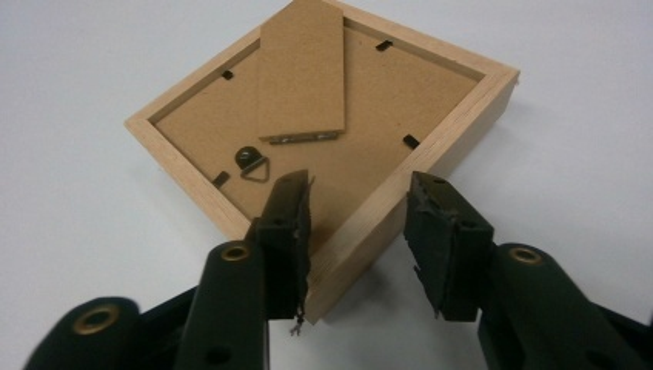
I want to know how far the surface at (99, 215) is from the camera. 16.3 cm.
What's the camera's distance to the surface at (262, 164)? 12.9 cm.
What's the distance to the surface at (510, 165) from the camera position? 14.1 cm.
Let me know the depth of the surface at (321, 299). 8.9 cm.
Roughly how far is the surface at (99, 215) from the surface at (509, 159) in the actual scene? 19.2 cm.
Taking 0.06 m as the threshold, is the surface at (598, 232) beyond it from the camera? Yep.
